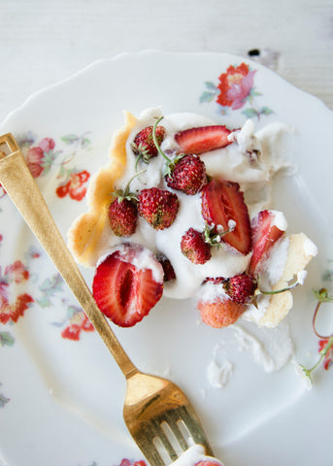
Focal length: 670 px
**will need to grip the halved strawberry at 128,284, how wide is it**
3.2cm.

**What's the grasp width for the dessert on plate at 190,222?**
10.2cm.

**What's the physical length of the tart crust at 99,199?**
7.2cm.

